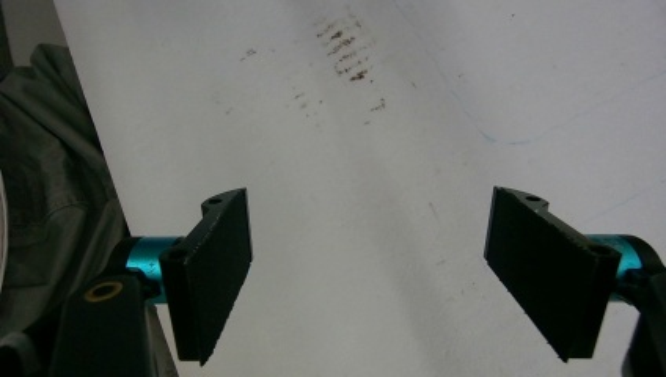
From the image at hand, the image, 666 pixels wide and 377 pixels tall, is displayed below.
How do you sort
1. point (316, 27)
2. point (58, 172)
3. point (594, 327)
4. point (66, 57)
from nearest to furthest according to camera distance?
point (594, 327)
point (316, 27)
point (58, 172)
point (66, 57)

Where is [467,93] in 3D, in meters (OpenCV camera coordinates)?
(0.111, -0.078, 0.282)

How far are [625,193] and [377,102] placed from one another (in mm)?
199

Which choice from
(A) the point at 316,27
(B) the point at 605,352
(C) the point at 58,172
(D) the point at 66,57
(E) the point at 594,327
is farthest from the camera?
(D) the point at 66,57

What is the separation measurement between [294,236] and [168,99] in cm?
17.6

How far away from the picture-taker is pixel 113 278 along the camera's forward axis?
65mm

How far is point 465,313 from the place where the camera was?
0.816 feet

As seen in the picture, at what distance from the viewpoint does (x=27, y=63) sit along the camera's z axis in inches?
14.69

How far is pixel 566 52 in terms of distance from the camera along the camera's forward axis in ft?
0.913

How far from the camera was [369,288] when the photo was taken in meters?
0.261

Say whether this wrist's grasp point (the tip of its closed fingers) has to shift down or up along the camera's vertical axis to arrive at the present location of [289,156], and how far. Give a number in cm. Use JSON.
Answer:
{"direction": "up", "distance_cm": 3.3}

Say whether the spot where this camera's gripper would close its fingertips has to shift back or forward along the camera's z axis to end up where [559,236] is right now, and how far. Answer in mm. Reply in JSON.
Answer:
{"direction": "back", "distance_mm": 39}

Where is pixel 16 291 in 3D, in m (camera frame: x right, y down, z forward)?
(-0.276, 0.090, 0.297)

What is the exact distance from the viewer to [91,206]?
1.154 ft

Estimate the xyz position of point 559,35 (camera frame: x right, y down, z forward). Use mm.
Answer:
(189, -127, 282)

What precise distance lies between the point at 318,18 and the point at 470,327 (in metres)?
0.289

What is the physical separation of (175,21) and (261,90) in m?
0.121

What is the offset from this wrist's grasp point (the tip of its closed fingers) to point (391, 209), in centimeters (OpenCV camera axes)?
(3.8, 1.1, 15.8)

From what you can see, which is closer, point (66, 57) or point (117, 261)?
point (117, 261)

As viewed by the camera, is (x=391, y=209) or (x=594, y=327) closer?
(x=594, y=327)

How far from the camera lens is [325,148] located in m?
0.287

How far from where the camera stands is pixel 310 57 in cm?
30.5

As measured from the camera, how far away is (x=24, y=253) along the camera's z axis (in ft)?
1.020

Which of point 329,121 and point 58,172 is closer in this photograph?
point 329,121

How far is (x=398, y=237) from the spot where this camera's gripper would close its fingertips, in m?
0.162

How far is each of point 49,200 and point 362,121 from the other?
0.313 meters

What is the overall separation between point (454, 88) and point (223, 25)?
221mm
